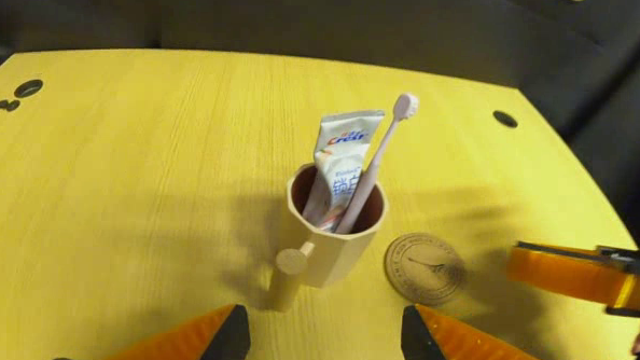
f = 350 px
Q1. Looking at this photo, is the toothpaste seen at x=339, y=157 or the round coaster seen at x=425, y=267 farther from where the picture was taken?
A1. the round coaster

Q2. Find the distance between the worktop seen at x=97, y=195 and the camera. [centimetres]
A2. about 31.6 centimetres

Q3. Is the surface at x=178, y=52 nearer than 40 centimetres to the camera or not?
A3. no

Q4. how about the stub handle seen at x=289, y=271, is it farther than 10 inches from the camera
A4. no

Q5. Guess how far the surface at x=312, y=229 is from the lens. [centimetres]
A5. about 23.6 centimetres

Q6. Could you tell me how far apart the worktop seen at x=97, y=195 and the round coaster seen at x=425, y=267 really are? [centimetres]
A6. about 35.9 centimetres

